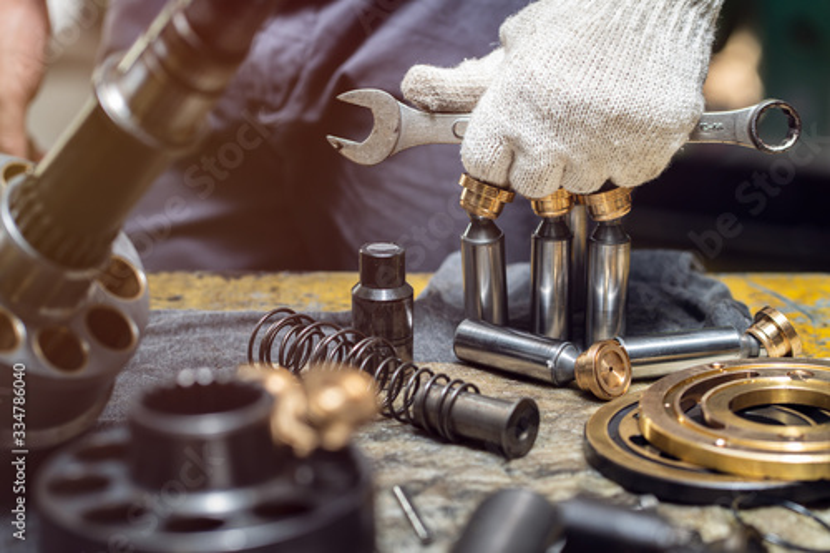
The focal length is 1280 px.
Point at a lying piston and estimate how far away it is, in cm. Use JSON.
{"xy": [711, 346], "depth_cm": 58.8}
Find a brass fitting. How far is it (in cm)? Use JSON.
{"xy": [603, 371], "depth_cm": 56.7}
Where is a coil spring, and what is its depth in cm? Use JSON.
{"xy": [362, 354], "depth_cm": 56.7}
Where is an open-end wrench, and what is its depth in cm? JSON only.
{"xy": [454, 128], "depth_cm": 62.0}
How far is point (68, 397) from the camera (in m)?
0.458
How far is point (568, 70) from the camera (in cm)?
58.1
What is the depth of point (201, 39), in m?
0.397
